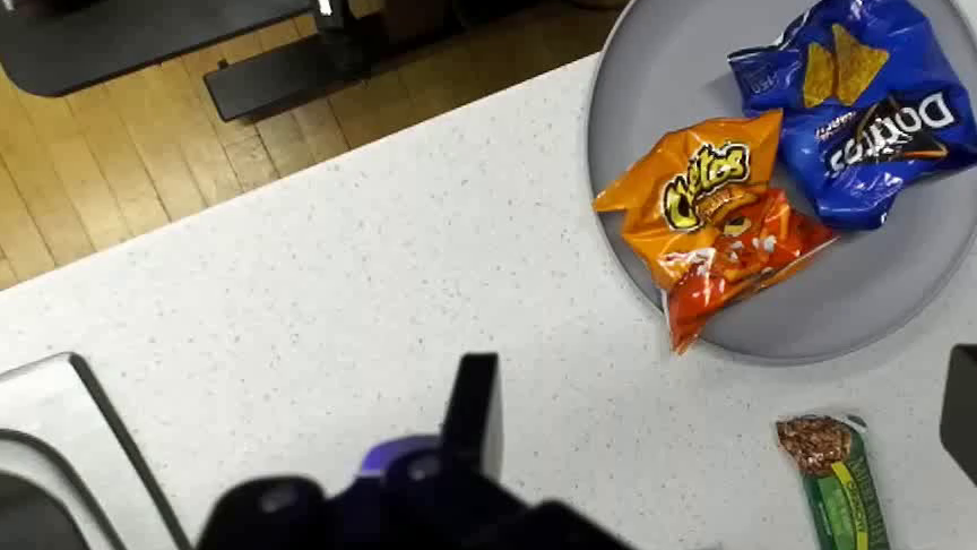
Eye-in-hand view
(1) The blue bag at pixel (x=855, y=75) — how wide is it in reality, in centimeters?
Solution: 11.4 cm.
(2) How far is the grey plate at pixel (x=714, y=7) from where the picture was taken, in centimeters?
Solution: 49.5 cm.
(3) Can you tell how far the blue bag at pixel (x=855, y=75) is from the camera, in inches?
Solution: 18.6 in.
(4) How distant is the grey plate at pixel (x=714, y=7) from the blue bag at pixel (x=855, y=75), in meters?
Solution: 0.092 m.
